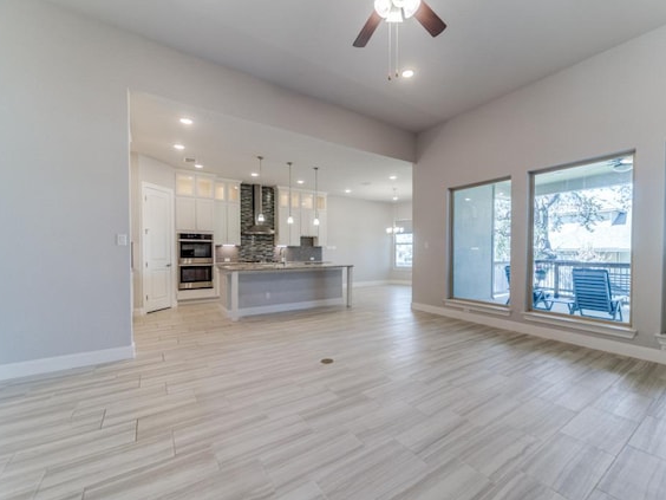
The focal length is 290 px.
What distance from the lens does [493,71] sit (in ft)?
12.7

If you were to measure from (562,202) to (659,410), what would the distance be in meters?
2.86

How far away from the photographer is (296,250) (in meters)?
9.40

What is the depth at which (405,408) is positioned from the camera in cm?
224

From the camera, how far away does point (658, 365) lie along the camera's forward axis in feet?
9.68

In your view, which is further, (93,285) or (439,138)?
(439,138)

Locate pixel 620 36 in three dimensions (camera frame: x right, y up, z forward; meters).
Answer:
(3.27, 2.41, 3.20)

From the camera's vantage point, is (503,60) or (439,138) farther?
(439,138)

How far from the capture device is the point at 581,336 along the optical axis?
364 centimetres

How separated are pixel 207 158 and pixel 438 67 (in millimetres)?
4599

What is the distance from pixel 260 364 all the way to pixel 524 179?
4.45m

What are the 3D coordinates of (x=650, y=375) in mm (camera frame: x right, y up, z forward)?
(3156, -1247, 2724)

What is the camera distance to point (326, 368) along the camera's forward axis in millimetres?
3042

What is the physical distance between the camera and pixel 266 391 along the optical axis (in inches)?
100

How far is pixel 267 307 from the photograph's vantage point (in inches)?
233

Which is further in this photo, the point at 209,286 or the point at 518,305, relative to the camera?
the point at 209,286

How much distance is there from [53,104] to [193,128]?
163 cm

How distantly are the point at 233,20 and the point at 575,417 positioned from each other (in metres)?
4.73

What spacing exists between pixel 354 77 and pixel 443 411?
4126 millimetres

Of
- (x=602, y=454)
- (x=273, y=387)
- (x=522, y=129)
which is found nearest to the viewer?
(x=602, y=454)

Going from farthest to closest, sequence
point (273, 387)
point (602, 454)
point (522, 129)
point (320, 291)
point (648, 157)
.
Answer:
point (320, 291) > point (522, 129) > point (648, 157) > point (273, 387) > point (602, 454)

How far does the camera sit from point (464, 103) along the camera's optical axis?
15.6 ft

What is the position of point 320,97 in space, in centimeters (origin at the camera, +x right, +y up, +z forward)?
(-18, 240, 467)
